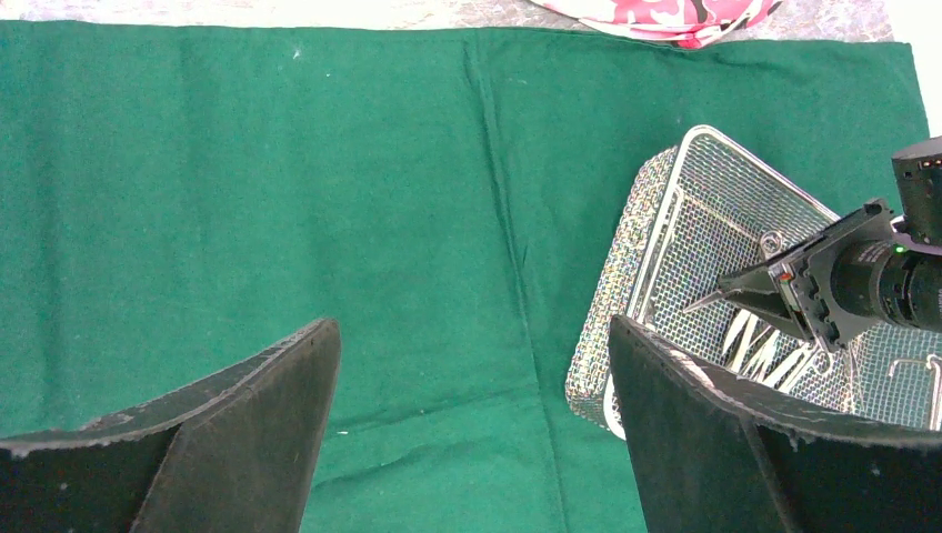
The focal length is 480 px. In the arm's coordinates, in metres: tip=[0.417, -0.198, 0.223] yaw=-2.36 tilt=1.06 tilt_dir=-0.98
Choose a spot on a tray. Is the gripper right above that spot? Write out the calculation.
Tray: pixel (655, 211)
Going straight down, the gripper lands at: (381, 334)
Error right in the image ~ 0.191 m
Error up in the image ~ 0.088 m
Image right, in the arm's axes = (cos(yaw), sin(yaw)) = (cos(-2.36), sin(-2.36)) = (-0.710, -0.704)
Image up, in the arm's axes = (-sin(yaw), cos(yaw)) = (0.704, -0.710)
Move = error right * image right + error up * image up = 0.191 * (-0.710, -0.704) + 0.088 * (0.704, -0.710) = (-0.074, -0.197) m
Goal = tip + move = (0.417, -0.198) + (-0.074, -0.197) = (0.343, -0.395) m
Length of the move = sqrt((-0.074)**2 + (-0.197)**2) = 0.210 m
Lined up (within 0.02 m)? 0.210 >= 0.02, so no
